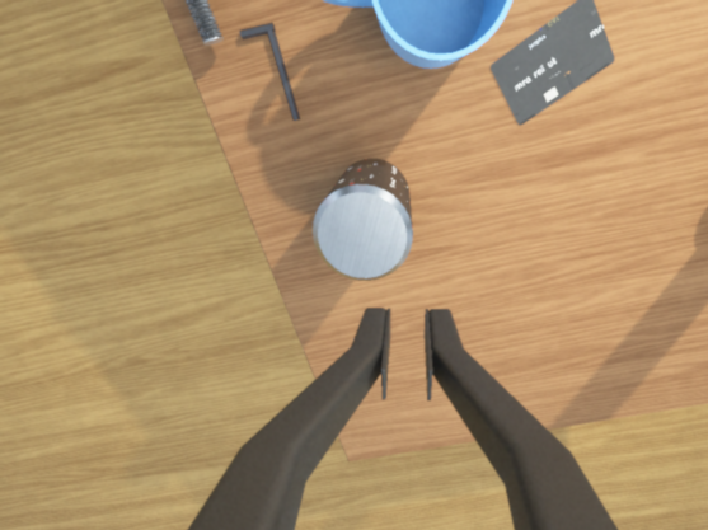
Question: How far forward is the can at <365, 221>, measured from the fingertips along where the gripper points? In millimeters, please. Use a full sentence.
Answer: The gripper's remaining advance to be level with the can at <365, 221> is 140 millimeters.

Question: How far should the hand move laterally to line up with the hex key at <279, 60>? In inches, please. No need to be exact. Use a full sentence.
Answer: Seen from the wrist camera, the hex key at <279, 60> is offset from the fingertips by 4 inches to the left.

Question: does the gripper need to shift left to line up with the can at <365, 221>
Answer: Yes.

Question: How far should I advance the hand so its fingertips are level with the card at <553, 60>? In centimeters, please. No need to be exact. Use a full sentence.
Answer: Only counting the approach direction, the card at <553, 60> is forward of the fingertip plane by 27 centimeters.

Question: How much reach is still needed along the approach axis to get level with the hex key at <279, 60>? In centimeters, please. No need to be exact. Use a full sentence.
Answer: The along-axis distance from the fingertips to the hex key at <279, 60> works out to 26 centimeters.

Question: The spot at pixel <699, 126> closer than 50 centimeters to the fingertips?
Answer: Yes.

